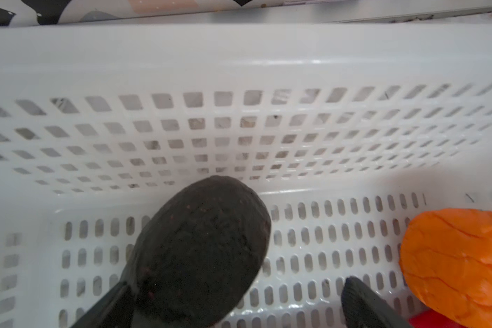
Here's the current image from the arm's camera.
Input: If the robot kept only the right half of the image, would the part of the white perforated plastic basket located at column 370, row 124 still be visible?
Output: Yes
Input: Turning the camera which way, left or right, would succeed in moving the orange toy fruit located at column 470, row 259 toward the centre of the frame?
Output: Right
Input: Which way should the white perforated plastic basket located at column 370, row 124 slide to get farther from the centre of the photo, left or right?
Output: Right
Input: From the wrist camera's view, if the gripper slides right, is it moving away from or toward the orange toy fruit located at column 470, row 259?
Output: Toward
